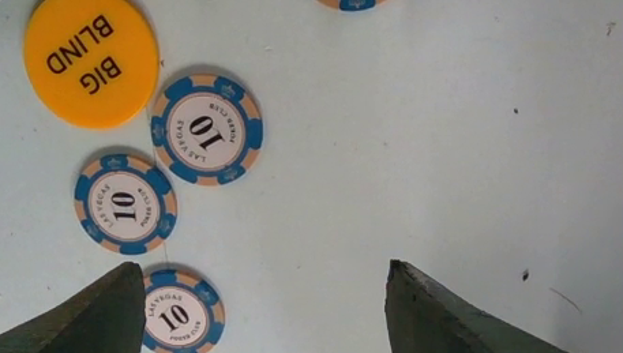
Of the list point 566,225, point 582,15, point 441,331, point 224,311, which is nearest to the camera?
point 441,331

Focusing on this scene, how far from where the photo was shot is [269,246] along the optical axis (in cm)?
21.9

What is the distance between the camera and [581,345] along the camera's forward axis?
0.726 feet

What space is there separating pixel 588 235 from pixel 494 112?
5.5 centimetres

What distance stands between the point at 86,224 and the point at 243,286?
0.07 m

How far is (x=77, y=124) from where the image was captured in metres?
0.21

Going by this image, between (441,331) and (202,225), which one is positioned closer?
(441,331)

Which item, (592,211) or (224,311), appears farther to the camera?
(224,311)

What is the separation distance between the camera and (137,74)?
0.655 ft

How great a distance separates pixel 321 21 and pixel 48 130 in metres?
0.11

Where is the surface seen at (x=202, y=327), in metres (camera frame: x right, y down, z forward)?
(-0.044, 0.061, 0.230)

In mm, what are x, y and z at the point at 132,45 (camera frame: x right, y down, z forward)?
(-61, -44, 197)

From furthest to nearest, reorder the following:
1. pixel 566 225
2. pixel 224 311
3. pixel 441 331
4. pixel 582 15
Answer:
pixel 224 311 > pixel 566 225 > pixel 582 15 > pixel 441 331

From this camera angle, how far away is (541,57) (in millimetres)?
192

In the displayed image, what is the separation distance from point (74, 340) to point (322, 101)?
129 mm

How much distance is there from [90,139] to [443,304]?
0.15 meters

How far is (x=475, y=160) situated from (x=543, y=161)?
2.2 cm

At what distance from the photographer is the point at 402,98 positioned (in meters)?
0.20

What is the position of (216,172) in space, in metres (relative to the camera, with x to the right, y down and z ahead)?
(-0.035, -0.001, 0.210)

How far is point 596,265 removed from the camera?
0.21m

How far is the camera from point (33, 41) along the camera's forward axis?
199mm

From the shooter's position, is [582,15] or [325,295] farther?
[325,295]

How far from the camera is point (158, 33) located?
0.651 ft
